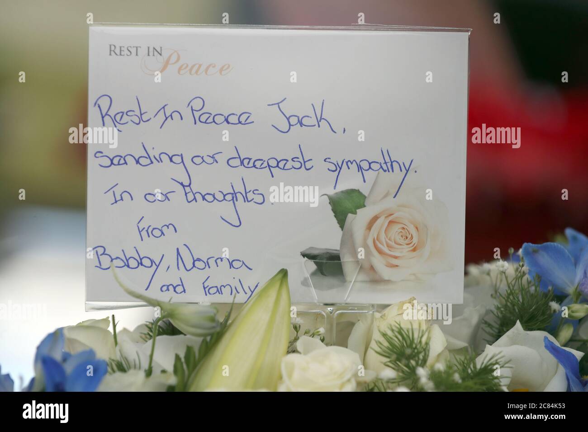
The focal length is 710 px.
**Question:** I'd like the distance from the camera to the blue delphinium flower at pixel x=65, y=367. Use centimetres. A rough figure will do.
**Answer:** That's 21 cm.

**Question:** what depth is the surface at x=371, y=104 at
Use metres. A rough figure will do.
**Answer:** I'd estimate 0.22 m.

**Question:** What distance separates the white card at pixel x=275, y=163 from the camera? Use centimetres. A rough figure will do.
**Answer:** It's about 22 cm away.

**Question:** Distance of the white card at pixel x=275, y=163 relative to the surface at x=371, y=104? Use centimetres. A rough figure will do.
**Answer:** Somewhere around 4 cm.

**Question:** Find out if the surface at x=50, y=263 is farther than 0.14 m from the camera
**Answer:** yes

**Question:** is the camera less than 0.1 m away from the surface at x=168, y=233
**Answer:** no

